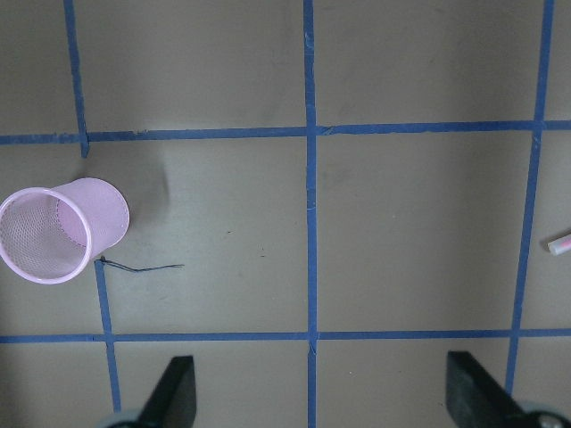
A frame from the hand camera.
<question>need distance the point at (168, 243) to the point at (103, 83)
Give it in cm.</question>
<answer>18.5cm</answer>
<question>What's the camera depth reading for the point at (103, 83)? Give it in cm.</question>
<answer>43.7cm</answer>
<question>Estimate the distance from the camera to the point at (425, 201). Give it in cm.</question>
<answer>45.6cm</answer>
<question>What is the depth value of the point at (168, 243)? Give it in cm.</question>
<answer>47.4cm</answer>
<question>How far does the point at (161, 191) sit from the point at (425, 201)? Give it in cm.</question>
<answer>29.1cm</answer>
